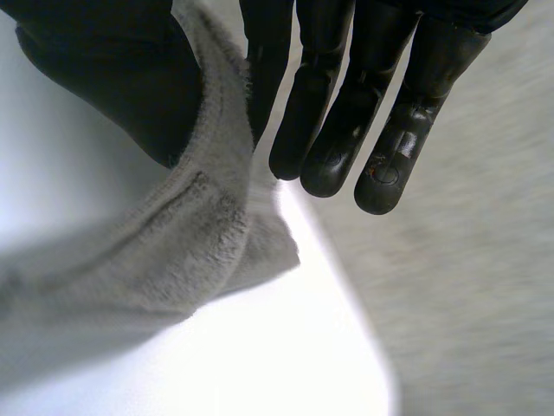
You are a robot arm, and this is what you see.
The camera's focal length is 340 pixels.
What's the camera's distance to the point at (318, 263)?

About 58.7 centimeters.

How much distance separates the camera from the point at (364, 382)?

About 53.7 centimeters.

How far apart, point to point, are the point at (451, 293) and the point at (440, 150)?

About 24.6 centimeters.

Tell me if the point at (523, 154) is beyond 100 centimeters from the camera. (Y/N)

N.

Can you estimate how far the point at (477, 393) is from the point at (318, 263)?

About 36.2 centimeters.

What's the length of the vector from the point at (432, 154) to the point at (364, 382)?

About 38.6 centimeters.

Would the point at (477, 393) be more than 40 centimeters from the camera in this shot? (Y/N)

Y.

